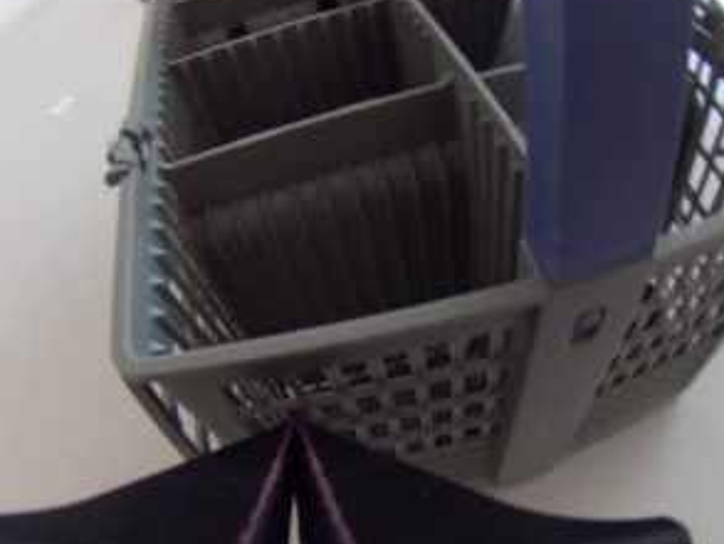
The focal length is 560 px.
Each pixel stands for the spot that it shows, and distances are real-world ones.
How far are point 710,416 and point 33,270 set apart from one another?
0.328m

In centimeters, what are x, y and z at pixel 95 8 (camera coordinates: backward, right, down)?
(-50.2, -27.6, -28.6)

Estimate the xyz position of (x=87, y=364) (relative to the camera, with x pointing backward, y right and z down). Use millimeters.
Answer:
(-227, -122, 42)

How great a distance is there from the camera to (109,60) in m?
0.406

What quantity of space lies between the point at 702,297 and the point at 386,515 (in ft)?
0.339

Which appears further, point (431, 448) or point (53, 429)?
point (53, 429)

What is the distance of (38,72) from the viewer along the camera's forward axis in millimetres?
434

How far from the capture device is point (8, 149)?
35.9cm

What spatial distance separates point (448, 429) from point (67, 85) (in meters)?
0.422

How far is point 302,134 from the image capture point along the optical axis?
14.4 centimetres

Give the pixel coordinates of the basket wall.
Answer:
(366, 367)

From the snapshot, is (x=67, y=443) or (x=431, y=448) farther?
(x=67, y=443)

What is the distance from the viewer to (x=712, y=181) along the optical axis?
0.758 ft

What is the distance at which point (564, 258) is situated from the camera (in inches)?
3.51

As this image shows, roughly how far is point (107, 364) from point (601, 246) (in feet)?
0.684

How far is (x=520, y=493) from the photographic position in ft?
0.554

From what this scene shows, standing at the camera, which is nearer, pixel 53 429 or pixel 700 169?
pixel 53 429

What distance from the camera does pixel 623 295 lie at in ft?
0.337
